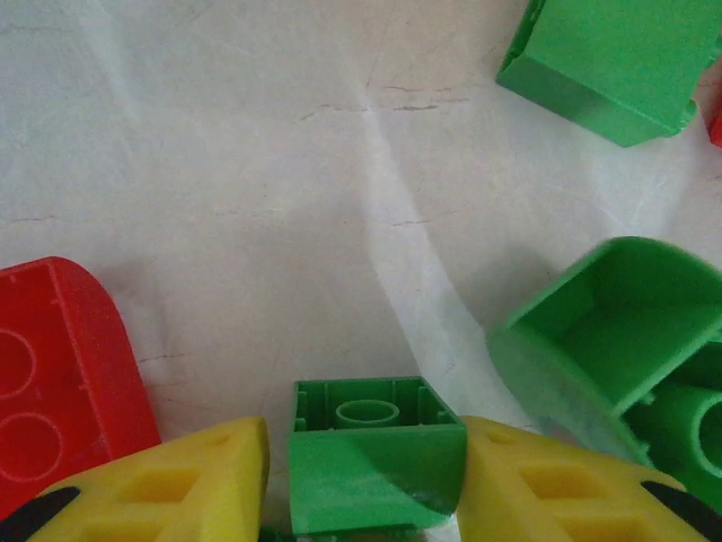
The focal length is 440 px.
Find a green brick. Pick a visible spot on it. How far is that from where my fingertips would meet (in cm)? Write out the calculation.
Where the fingertips would meet: at (358, 440), depth ~ 9.3 cm
Green brick: at (377, 446), depth ~ 7.4 cm
Ahead = object depth - fingertip depth = 7.4 - 9.3 = -1.9 cm
Right of the fingertips ~ 0.3 cm
Down from the fingertips ~ -0.6 cm
Straight-line distance = sqrt(ahead**2 + right**2 + down**2) = sqrt((-1.9)**2 + 0.3**2 + (-0.6)**2) = 2.0 cm
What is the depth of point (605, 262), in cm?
9.4
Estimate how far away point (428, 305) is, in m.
0.108
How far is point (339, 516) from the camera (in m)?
0.075
